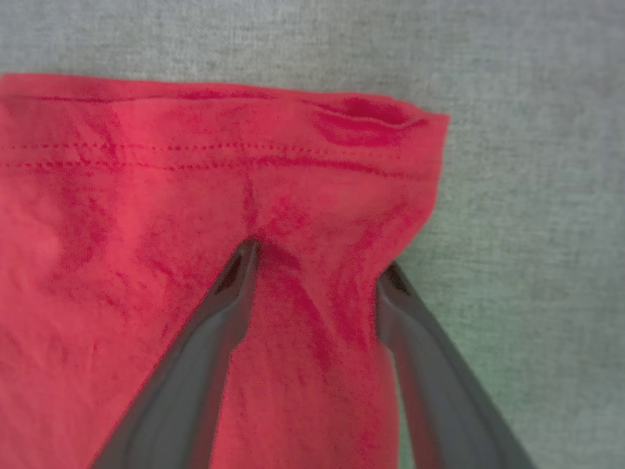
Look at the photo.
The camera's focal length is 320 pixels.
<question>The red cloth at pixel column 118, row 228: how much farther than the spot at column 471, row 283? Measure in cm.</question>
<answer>Roughly 2.1cm.</answer>
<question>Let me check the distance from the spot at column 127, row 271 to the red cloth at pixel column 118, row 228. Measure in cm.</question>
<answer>Roughly 1.7cm.</answer>
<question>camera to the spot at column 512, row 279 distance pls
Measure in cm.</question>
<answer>Roughly 9.8cm.</answer>
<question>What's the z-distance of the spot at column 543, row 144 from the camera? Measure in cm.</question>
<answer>Roughly 9.2cm.</answer>
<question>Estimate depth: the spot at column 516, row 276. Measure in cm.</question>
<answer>Roughly 9.8cm.</answer>
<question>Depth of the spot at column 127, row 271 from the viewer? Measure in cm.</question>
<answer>Roughly 11.7cm.</answer>
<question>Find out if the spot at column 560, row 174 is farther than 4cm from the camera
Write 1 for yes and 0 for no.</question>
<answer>1</answer>
